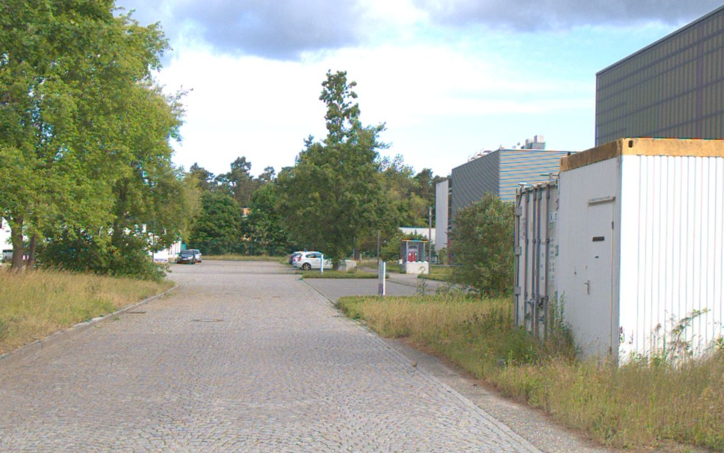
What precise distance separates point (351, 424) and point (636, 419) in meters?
2.58

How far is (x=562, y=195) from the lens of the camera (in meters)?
13.5

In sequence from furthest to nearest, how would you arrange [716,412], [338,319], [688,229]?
[338,319] → [688,229] → [716,412]

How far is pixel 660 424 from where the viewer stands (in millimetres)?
8452

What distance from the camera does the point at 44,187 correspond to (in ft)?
86.4

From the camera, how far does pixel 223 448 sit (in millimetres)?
7568

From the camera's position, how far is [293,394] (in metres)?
10.6

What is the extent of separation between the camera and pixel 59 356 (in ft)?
49.2

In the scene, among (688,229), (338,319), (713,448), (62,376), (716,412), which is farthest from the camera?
(338,319)

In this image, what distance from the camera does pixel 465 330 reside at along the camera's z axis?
1608cm

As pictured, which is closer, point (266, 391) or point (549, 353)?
point (266, 391)

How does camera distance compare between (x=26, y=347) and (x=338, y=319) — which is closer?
(x=26, y=347)

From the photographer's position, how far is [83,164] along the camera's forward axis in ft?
98.1

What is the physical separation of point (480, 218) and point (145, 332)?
12237 millimetres

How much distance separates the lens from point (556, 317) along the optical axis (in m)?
12.6

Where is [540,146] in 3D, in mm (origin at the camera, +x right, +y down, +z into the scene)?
(14818, -6373, 79393)

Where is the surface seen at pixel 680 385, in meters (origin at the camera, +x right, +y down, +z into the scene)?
(3.04, 1.46, 9.17)

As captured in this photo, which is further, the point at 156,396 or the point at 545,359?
the point at 545,359

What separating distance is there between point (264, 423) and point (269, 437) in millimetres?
826

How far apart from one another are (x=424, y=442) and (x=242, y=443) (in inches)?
60.1

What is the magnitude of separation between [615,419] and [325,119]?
6159 cm

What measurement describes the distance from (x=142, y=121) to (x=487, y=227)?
450 inches

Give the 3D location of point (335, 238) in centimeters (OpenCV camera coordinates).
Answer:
(-186, 79, 6597)
